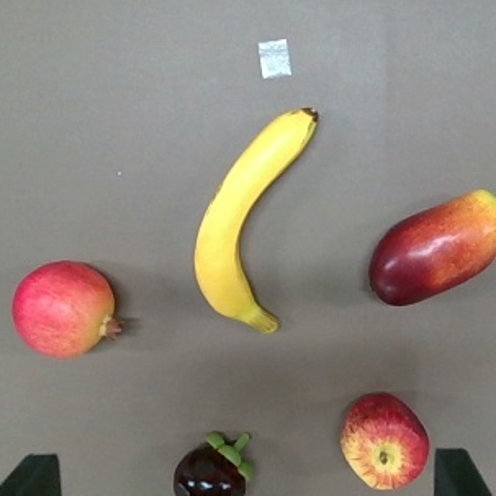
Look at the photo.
Planning a pinch grasp on the apple at (382, 432): how wide is it? Reply in plain English. Something like 7.4 cm.
Estimate the camera's range to the apple at (382, 432). Reply in plain English. Roughly 49.6 cm.
To grasp the red fruit at (63, 302), what opening width is needed? Reply in plain English. Close to 7.6 cm.
Give the 3D distance separating the banana at (223, 280) and the red fruit at (63, 302). Reply in plain English. They're about 12.4 cm apart.
